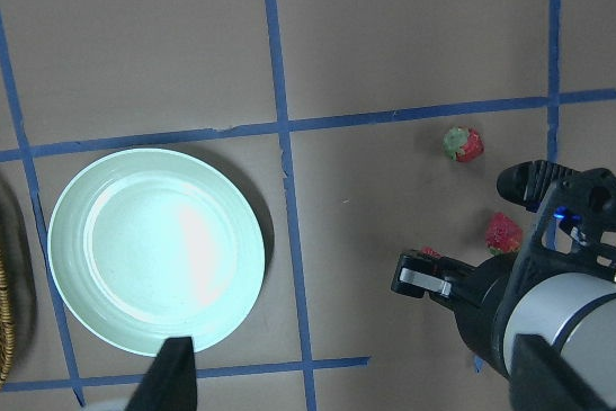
In a 1x2 grid whose cells are indexed by increasing x, which cell contains the plate @ x=155, y=252, column 0 or column 1?
Answer:
column 0
Relative to the strawberry @ x=461, y=142, is steering to the right a move toward or away from it?
Answer:
toward
Between saying the plate @ x=155, y=252 is on the photo's right and saying it is on the photo's left, which is the mistake, the first or the second?
Answer:
the first
